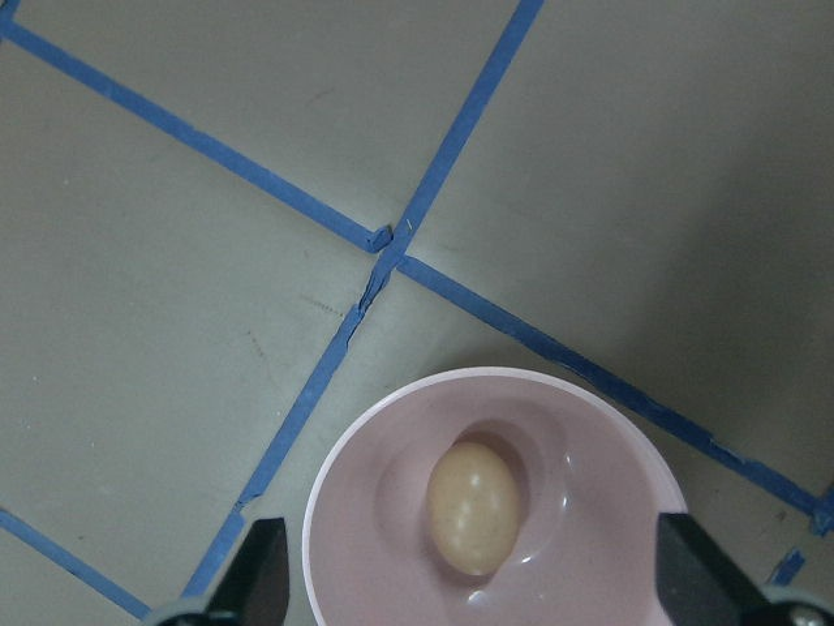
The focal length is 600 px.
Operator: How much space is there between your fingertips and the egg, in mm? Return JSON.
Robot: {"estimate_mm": 99}
